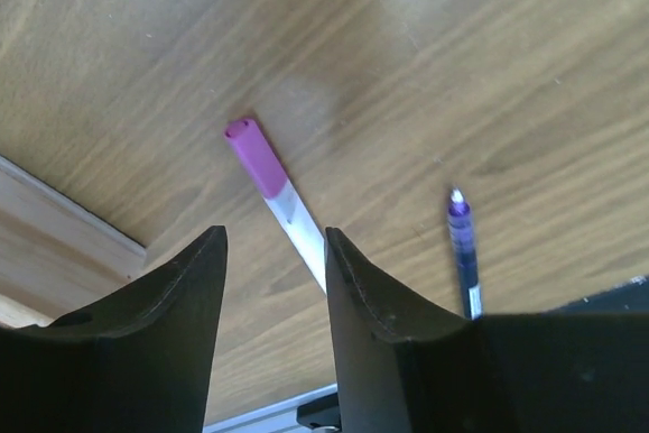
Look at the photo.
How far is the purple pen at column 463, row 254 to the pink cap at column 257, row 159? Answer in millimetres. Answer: 99mm
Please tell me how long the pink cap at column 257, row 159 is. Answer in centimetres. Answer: 3.2cm
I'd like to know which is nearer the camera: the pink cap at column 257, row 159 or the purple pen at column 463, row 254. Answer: The pink cap
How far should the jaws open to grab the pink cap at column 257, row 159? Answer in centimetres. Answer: 1.2cm
